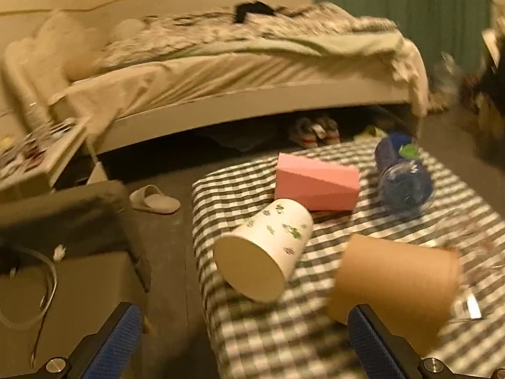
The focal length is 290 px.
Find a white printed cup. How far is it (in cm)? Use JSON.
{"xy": [255, 257], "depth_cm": 22.9}
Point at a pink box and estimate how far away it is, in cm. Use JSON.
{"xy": [320, 185], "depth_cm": 31.3}
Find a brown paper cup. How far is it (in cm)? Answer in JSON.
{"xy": [408, 284], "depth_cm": 16.7}
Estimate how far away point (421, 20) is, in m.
2.235
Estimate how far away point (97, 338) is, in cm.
8.3
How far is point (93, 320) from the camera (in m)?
0.506
